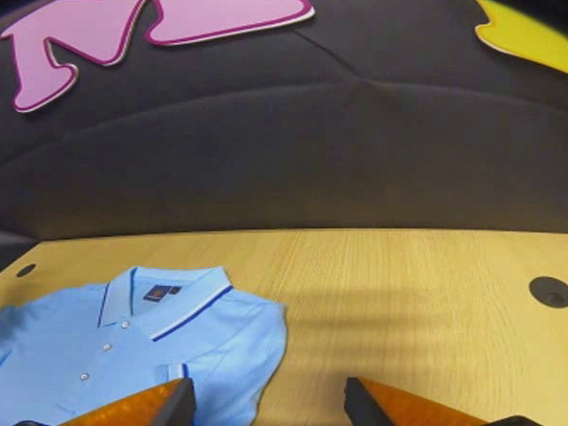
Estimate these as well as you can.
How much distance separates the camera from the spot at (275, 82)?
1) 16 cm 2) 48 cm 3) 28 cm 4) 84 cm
3
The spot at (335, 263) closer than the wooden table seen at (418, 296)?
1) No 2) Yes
1
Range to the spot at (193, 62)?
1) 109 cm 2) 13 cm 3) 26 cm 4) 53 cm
3
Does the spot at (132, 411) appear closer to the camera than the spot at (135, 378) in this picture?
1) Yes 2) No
1
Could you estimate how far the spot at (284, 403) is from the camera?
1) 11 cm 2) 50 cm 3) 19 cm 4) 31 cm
3
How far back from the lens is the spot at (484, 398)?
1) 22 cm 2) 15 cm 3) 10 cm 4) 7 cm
2
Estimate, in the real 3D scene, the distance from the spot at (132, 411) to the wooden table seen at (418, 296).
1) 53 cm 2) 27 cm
2
